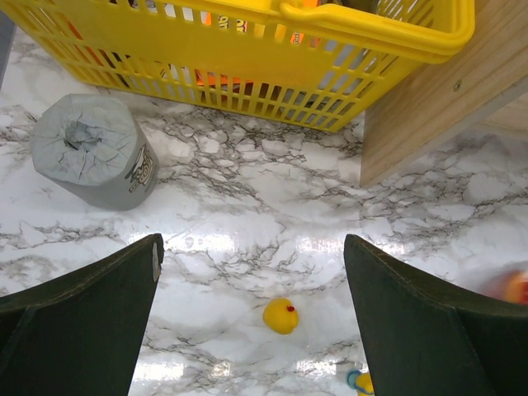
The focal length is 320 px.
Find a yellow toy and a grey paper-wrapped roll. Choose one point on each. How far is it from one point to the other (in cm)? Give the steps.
Yellow toy: at (279, 315), depth ≈ 36.8 cm
Grey paper-wrapped roll: at (88, 144), depth ≈ 32.4 cm
Difference in the image plane ≈ 27.0 cm
Depth difference = 36.8 − 32.4 = 4.4 cm
Total distance = √(difference in the image plane² + depth difference²) = √(27.0² + 4.4²) = 27.4 cm
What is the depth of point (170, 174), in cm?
44.2
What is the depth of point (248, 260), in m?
0.429
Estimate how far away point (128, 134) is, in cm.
33.1
